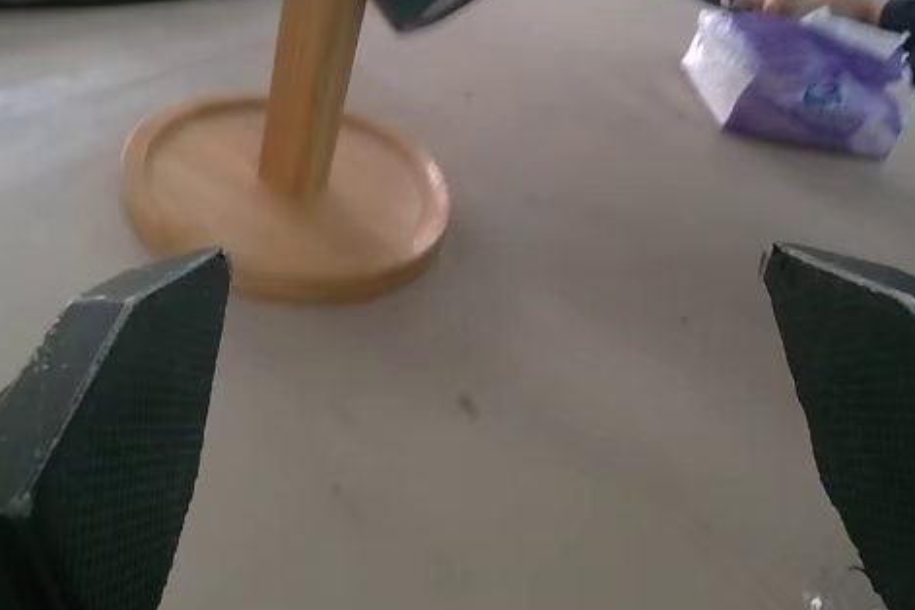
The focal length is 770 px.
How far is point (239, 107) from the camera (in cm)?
32.4
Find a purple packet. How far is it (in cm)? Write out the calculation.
Position in the image: (801, 86)
Edge pixels: (682, 56), (908, 97)
Apparent span = sqrt((908 - 682)^2 + (97 - 56)^2) = 230 px
Actual span: about 14.1 cm
Depth = focal length * actual span / apparent span = 770 * 14.1 / 230 = 47.2 cm
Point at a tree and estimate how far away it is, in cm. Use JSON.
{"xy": [284, 195], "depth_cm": 28.0}
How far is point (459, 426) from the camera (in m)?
0.22
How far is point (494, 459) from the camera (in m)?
0.21
